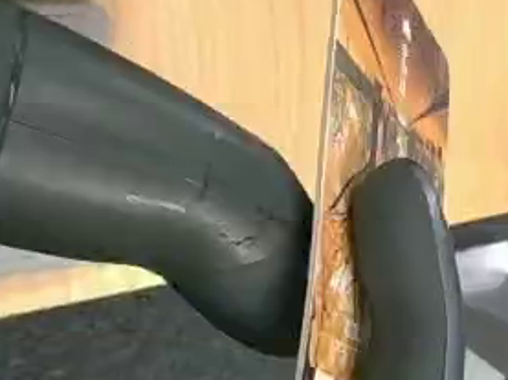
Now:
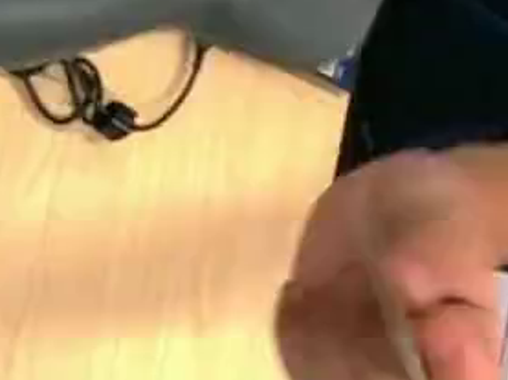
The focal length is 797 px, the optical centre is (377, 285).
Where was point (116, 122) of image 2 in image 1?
out of view
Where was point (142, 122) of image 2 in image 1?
out of view
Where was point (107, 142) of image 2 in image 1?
out of view
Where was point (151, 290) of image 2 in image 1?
out of view
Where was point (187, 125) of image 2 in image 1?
out of view
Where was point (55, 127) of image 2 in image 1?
out of view
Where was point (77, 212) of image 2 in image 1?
out of view
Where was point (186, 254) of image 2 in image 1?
out of view
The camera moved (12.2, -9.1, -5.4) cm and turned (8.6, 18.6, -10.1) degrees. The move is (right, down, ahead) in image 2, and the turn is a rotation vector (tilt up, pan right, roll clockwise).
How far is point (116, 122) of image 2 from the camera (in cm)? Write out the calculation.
Same point in image 1: out of view, so can't triangulate
Depth by eye ≈ 46.7 cm
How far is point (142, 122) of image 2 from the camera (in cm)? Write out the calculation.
Same point in image 1: out of view, so can't triangulate
Depth by eye ≈ 50.7 cm
